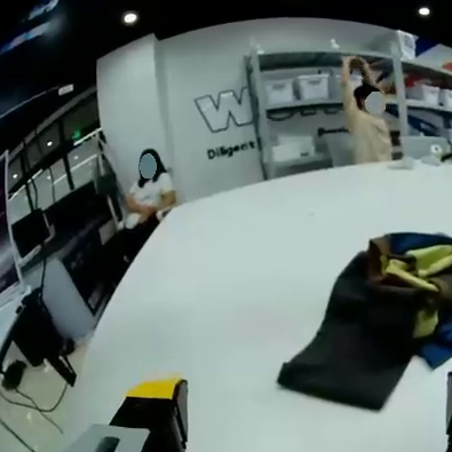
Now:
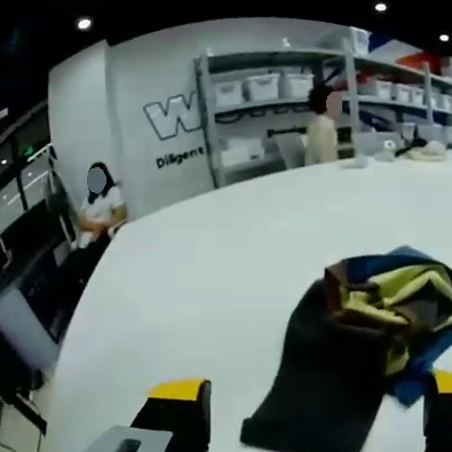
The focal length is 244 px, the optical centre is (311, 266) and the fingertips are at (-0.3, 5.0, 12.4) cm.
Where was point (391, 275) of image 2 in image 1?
[428, 250]
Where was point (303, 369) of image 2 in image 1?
[343, 323]
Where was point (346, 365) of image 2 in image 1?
[381, 323]
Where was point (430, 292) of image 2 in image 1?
out of view
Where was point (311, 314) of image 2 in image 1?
[354, 279]
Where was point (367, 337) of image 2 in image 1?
[402, 295]
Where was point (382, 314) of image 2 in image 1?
[417, 280]
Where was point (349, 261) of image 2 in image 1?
[391, 236]
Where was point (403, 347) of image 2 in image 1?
[433, 310]
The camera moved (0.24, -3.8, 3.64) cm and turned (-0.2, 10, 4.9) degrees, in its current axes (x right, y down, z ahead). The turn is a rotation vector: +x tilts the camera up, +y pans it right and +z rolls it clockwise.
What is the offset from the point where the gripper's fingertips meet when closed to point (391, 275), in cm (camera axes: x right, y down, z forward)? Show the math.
In image 1: (428, 250)
Lens distortion: too large to triangulate
Estimated depth ≈ 24.3 cm
Right of the camera ≈ 8.3 cm
Down from the camera ≈ 0.9 cm
Offset = (right, down, depth) - fingertips = (8.3, 0.9, 24.3) - (-0.3, 5.0, 12.4) = (8.6, -4.1, 11.9) cm
If I closed now, would that point be between the fingertips? no
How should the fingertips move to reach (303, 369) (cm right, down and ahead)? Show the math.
In image 1: (343, 323)
Lens distortion: too large to triangulate
Estimated depth ≈ 22.4 cm
Right of the camera ≈ -0.8 cm
Down from the camera ≈ 10.1 cm
Offset = (right, down, depth) - fingertips = (-0.8, 10.1, 22.4) - (-0.3, 5.0, 12.4) = (-0.5, 5.1, 10.0) cm
If I closed now, would that point be between the fingertips? no
